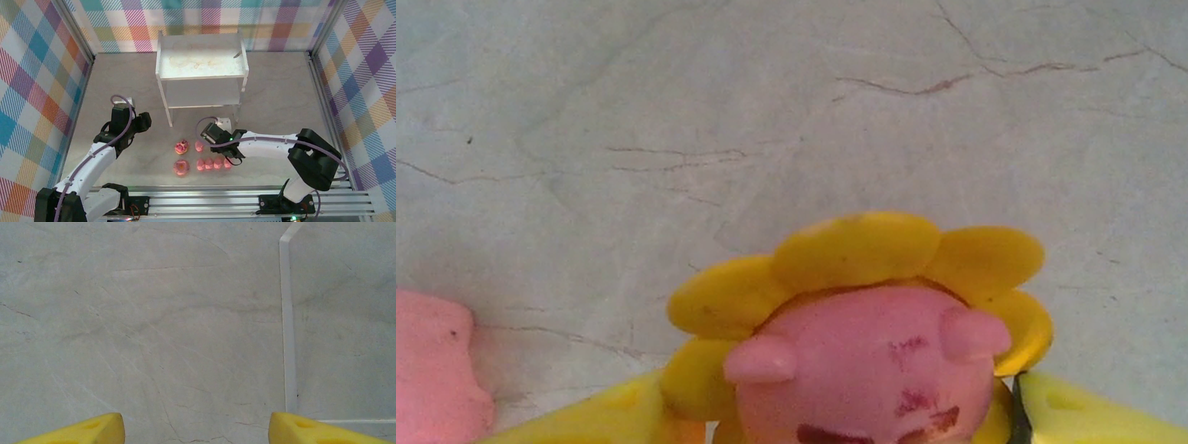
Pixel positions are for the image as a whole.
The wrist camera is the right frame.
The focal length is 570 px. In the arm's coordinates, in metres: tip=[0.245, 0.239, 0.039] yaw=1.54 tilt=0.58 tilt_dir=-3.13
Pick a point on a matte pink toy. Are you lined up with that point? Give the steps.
Matte pink toy: at (425, 380)
Where the gripper would land: (846, 405)
Error right in the picture ≈ -0.078 m
Error up in the picture ≈ 0.003 m
Picture right, in the arm's axes = (cos(yaw), sin(yaw)) = (cos(1.54), sin(1.54)) = (0.031, 1.000)
Picture up, in the arm's axes = (-sin(yaw), cos(yaw)) = (-1.000, 0.031)
Move = error right × picture right + error up × picture up = -0.078 × (0.031, 1.000) + 0.003 × (-1.000, 0.031) = (-0.005, -0.078) m
Goal = tip + move = (0.245, 0.239) + (-0.005, -0.078) = (0.240, 0.161) m
Length of the move = √((-0.005)² + (-0.078)²) = 0.078 m
Lined up (within 0.02 m)? 0.078 ≥ 0.02, so no
